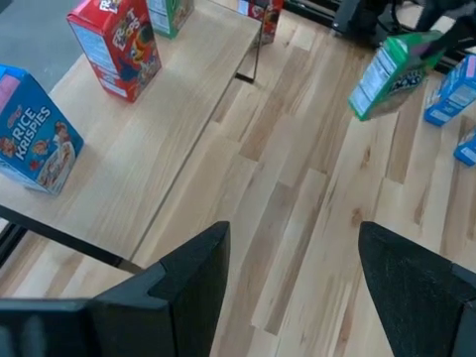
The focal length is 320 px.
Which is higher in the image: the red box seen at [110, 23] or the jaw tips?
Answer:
the red box seen at [110, 23]
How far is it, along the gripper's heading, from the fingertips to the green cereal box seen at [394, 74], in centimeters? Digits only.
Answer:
32.1
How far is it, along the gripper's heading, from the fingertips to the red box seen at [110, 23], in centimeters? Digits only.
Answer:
24.9
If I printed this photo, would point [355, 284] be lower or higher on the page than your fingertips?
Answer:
lower
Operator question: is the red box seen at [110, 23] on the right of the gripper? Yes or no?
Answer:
no
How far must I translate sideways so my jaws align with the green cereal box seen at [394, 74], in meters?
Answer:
0.143 to the right
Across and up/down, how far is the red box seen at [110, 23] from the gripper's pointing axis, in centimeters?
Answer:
16.7 to the left and 9.4 up
